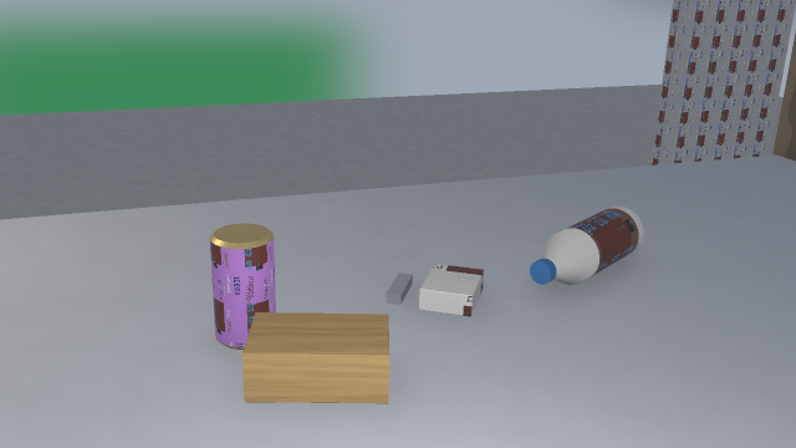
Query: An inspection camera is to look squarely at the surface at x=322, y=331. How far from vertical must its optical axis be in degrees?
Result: 0
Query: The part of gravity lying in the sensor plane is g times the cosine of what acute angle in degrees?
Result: 20
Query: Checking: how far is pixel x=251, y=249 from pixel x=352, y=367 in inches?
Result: 7
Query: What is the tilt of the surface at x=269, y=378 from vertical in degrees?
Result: 0
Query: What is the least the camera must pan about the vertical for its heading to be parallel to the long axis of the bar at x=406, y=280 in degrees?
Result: 13
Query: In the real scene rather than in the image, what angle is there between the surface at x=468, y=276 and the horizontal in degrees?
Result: 0
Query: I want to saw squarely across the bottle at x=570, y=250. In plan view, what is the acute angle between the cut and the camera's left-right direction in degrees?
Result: 41
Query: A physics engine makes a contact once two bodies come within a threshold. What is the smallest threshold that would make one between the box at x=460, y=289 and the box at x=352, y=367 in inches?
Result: 5
